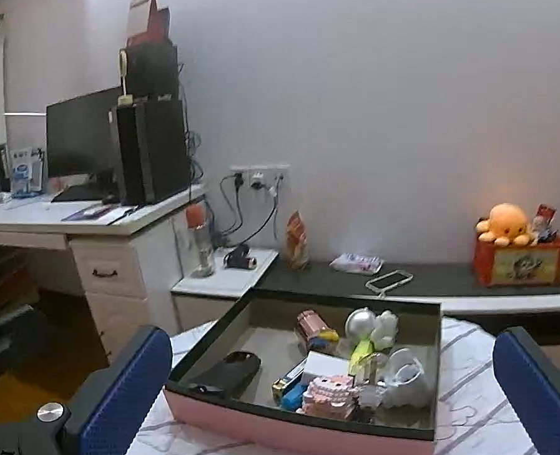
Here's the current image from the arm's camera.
Measure how far the white desk at (88,218) and the silver ball at (361,324) are from each other. 42 inches
Let me know the depth of the white desk at (88,218). 48 inches
Quick sanity check: the pink toy at (331,396) more than 20 inches out from the camera? no
